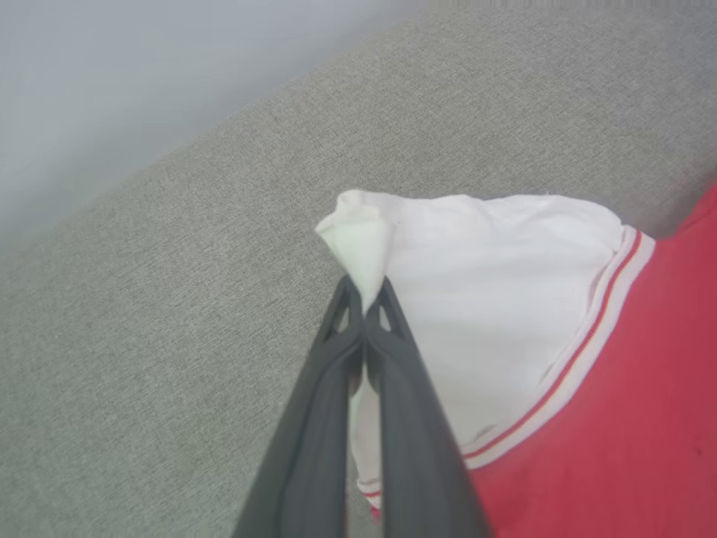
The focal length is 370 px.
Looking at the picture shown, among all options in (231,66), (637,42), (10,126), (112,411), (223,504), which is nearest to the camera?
(223,504)

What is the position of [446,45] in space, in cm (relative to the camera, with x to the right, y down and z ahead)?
(6.7, -17.1, 26.6)

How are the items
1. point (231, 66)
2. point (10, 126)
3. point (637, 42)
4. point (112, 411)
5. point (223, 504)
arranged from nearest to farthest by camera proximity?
point (223, 504), point (112, 411), point (637, 42), point (10, 126), point (231, 66)

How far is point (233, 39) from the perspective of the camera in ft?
1.231

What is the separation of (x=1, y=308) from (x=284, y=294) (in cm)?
19.8

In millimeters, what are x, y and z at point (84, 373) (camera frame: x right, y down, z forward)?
(-158, 60, 215)

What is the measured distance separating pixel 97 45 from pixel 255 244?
26.3 cm

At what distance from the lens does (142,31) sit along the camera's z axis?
0.325 meters

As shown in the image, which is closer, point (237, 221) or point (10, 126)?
point (237, 221)

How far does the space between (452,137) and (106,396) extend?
0.839 ft

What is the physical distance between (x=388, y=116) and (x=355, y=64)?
0.064 meters

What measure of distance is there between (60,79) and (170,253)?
23.4cm

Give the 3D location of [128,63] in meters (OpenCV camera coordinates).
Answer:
(-0.217, -0.194, 0.341)

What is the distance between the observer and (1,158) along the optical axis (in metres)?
0.344

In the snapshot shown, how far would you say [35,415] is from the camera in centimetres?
21.2

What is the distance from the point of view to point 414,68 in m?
0.261

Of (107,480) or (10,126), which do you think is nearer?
(107,480)

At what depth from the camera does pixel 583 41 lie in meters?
0.246

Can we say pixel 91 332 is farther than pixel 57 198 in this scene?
No

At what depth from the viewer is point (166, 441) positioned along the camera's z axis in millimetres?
195

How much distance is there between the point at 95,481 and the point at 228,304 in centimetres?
11.2

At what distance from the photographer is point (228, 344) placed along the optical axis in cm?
20.7

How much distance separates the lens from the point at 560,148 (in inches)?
8.57
